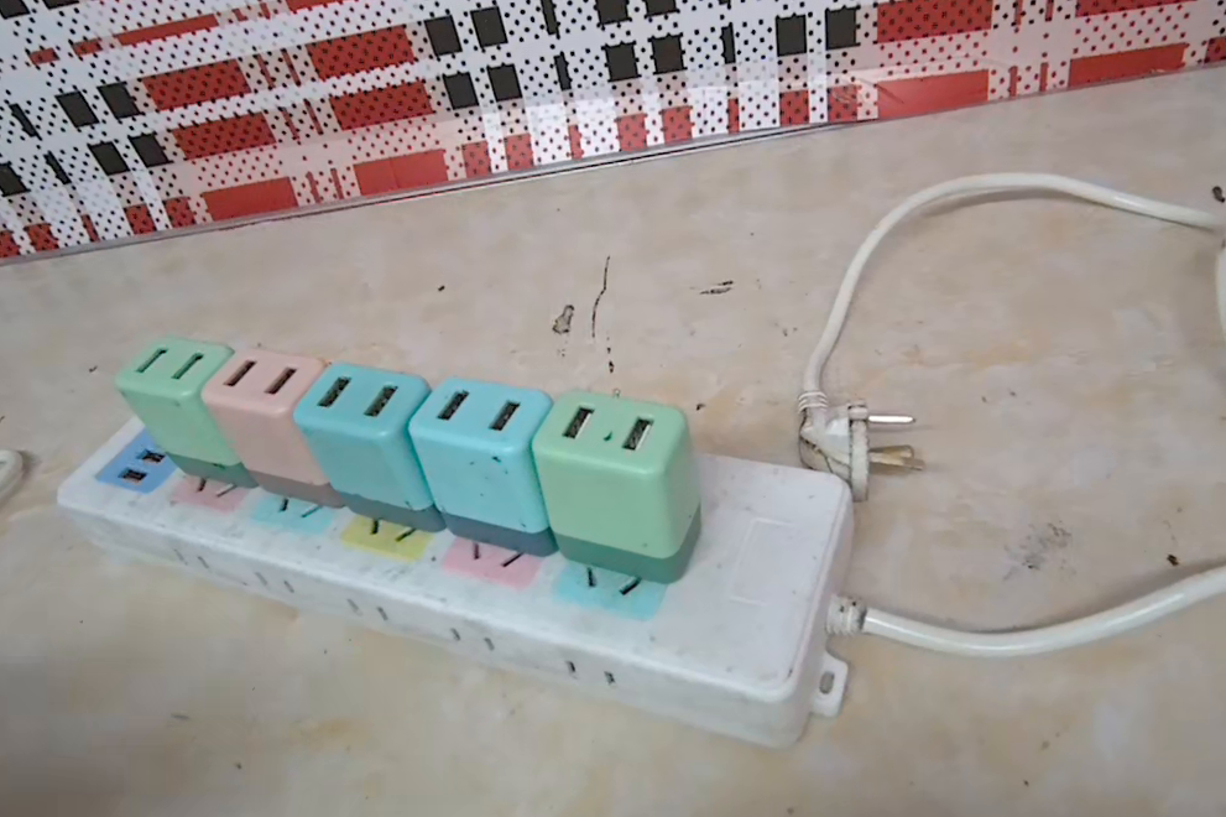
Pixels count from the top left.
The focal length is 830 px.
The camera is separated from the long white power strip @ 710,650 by 23 cm.
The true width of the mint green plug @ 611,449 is 5 cm.
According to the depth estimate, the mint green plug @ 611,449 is 22 cm from the camera.
